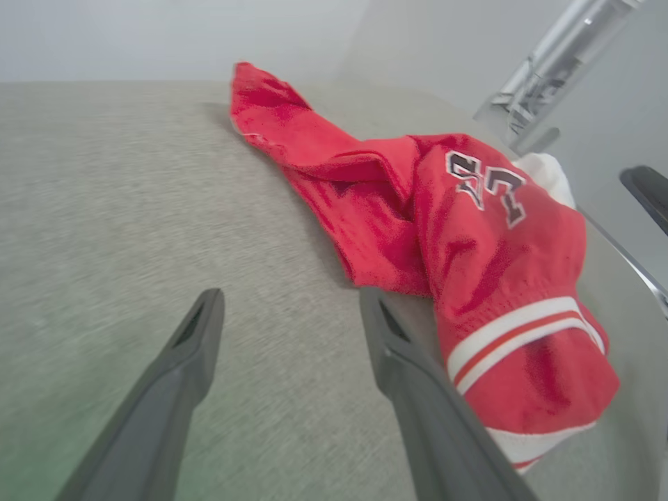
what is distance of the spot at pixel (278, 227) to the camera
Options: 39.2 centimeters | 19.7 centimeters
Answer:
19.7 centimeters
So how far is the spot at pixel (319, 174) from the spot at pixel (108, 284)?
Options: 6.9 centimeters | 13.3 centimeters
Answer:
13.3 centimeters
How much distance separates the camera from the spot at pixel (108, 284)?
Options: 13.8 centimeters | 7.8 centimeters
Answer:
13.8 centimeters
